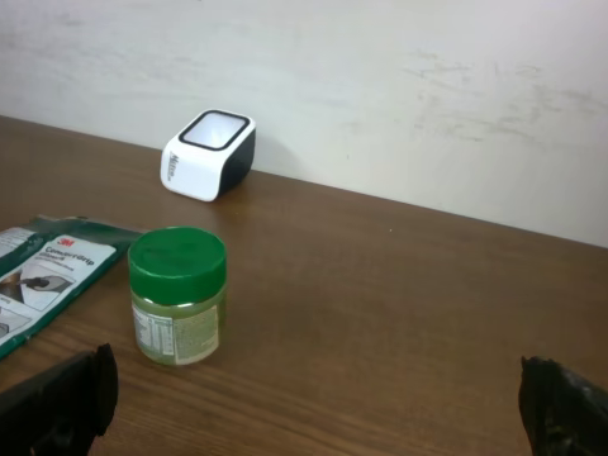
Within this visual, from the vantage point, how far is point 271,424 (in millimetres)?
272

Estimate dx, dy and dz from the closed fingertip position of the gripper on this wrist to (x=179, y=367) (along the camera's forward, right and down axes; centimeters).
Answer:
(20.8, -9.3, 6.8)

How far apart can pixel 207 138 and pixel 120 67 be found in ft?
0.720

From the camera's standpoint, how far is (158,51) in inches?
23.82

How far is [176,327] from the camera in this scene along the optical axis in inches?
11.04

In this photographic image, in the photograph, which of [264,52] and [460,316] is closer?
[460,316]

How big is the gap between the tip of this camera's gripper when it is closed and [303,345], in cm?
25.2

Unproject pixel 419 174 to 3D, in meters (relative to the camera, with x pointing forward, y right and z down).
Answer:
(0.586, 0.166, -0.077)

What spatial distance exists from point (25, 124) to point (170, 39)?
315 mm

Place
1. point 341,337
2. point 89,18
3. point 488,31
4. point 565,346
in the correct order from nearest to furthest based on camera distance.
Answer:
point 341,337 < point 565,346 < point 488,31 < point 89,18

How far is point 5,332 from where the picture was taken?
0.291 meters

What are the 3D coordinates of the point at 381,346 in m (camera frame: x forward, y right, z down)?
(0.349, 0.066, 0.101)

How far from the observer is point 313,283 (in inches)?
16.31

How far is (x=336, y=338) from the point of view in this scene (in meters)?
0.349

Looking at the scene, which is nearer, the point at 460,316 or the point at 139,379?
the point at 139,379

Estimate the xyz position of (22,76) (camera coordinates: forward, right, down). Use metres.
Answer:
(0.685, -0.470, -0.253)

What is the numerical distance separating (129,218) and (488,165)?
0.466 meters

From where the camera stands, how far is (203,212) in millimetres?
513

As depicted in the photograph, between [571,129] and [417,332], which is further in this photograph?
[571,129]

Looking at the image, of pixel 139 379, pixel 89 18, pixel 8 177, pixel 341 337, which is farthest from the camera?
pixel 89 18

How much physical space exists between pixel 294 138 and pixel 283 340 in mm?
353

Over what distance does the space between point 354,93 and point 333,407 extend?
414 mm

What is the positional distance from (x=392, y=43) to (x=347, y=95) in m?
0.086

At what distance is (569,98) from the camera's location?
1.612ft

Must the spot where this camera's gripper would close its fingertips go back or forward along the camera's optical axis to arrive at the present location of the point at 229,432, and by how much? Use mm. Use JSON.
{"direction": "forward", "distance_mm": 169}

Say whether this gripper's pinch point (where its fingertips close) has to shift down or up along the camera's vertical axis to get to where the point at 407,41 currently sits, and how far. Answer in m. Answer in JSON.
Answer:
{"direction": "up", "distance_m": 0.269}

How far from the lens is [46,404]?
0.245 ft
